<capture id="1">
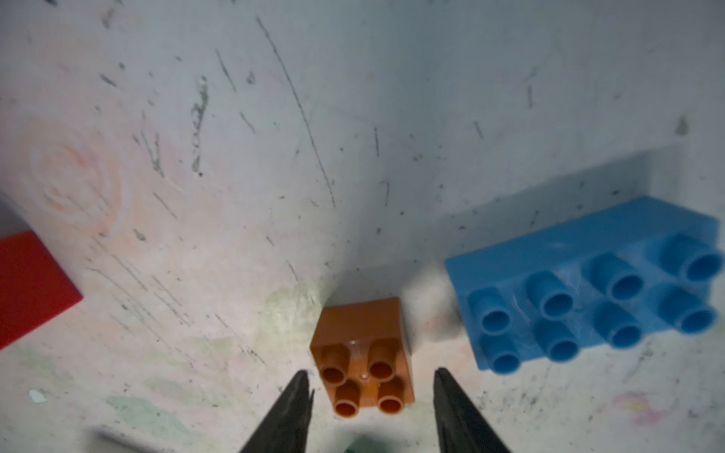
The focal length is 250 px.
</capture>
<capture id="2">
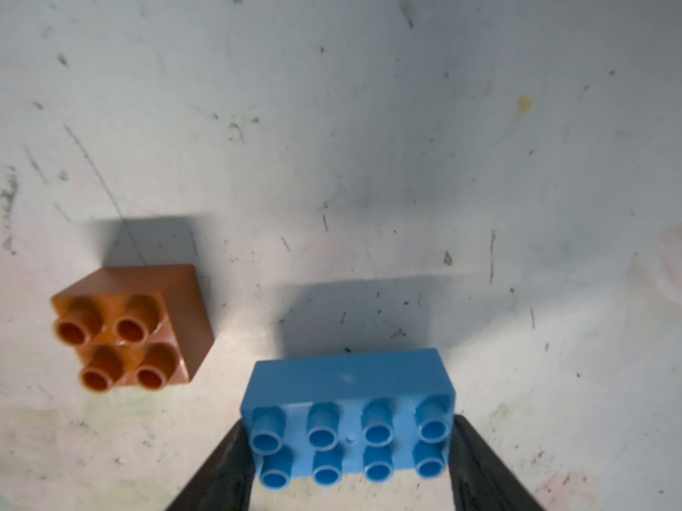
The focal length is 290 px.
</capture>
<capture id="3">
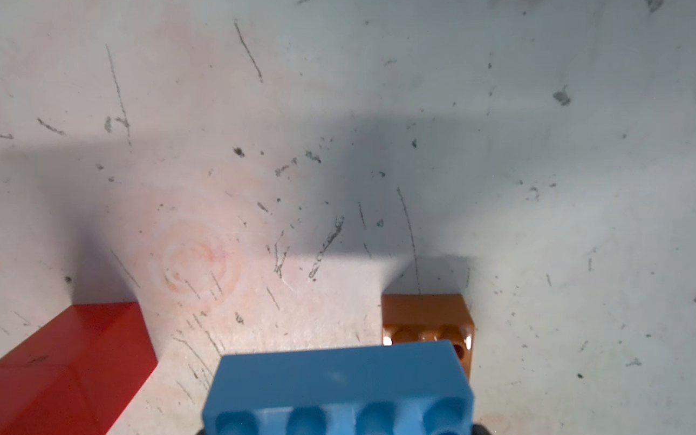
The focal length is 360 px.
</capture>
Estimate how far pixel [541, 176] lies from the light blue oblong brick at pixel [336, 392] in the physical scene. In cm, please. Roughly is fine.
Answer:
Somewhere around 10 centimetres.
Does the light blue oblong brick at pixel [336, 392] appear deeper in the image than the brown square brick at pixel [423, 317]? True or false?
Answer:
false
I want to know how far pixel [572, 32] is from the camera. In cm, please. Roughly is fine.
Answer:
12 centimetres from the camera.
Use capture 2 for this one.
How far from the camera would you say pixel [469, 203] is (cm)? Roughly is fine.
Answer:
Depth: 9 centimetres.
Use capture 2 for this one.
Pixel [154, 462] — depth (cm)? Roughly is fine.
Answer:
I'd estimate 14 centimetres.
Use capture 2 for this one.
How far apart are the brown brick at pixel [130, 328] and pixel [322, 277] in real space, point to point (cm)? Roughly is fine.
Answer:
Best guess: 6 centimetres.
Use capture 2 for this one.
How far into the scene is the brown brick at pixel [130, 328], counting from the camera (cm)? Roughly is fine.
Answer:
It's 8 centimetres away.
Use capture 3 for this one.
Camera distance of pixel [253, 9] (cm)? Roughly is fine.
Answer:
Depth: 12 centimetres.
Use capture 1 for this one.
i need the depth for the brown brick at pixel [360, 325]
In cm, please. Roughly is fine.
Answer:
It's roughly 9 centimetres from the lens.
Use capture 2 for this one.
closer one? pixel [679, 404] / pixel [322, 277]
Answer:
Pretty sure it's pixel [322, 277].
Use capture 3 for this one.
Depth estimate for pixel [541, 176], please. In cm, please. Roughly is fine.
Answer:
13 centimetres or so.
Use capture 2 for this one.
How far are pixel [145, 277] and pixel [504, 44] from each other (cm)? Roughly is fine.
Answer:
Roughly 12 centimetres.
